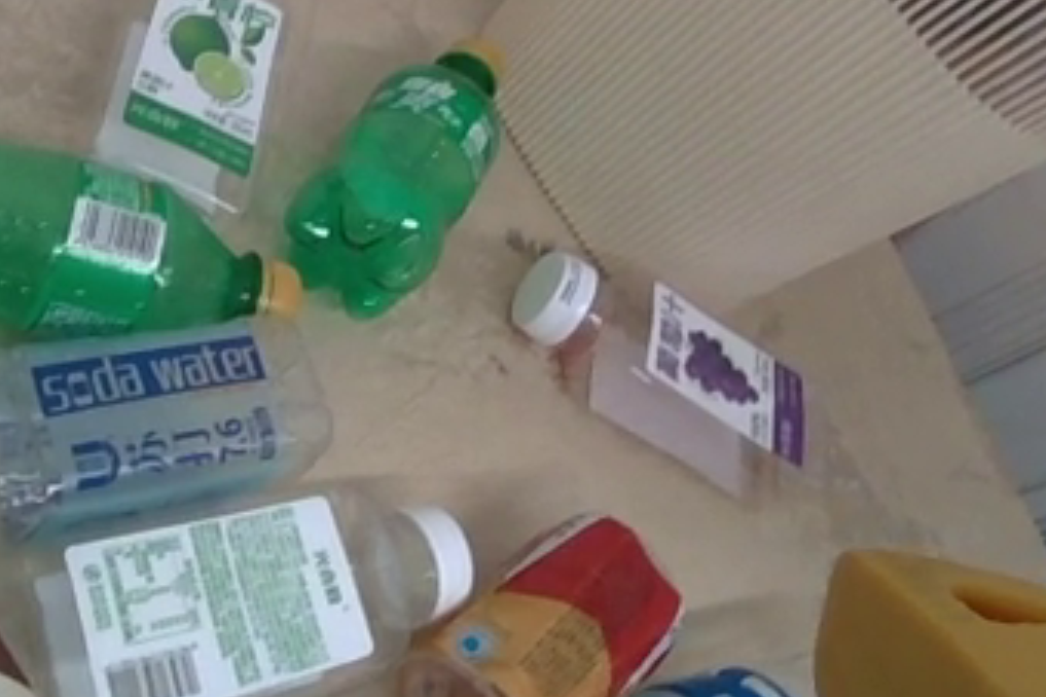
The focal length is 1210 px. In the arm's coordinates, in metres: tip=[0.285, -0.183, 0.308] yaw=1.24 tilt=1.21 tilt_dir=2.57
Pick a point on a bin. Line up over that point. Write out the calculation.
Bin: pixel (853, 29)
Spot straight below the gripper: below the picture
Offset right in the picture ≈ 0.287 m
Offset up in the picture ≈ 0.307 m
Picture right, in the arm's axes = (cos(yaw), sin(yaw)) = (cos(1.24), sin(1.24)) = (0.325, 0.946)
Picture up, in the arm's axes = (-sin(yaw), cos(yaw)) = (-0.946, 0.325)
Move = offset right × picture right + offset up × picture up = 0.287 × (0.325, 0.946) + 0.307 × (-0.946, 0.325) = (-0.197, 0.371) m
New position = tip + move = (0.285, -0.183) + (-0.197, 0.371) = (0.088, 0.188) m
Distance to move = √((-0.197)² + 0.371²) = 0.420 m
Lined up before the move (within 0.02 m)? 0.420 ≥ 0.02, so no
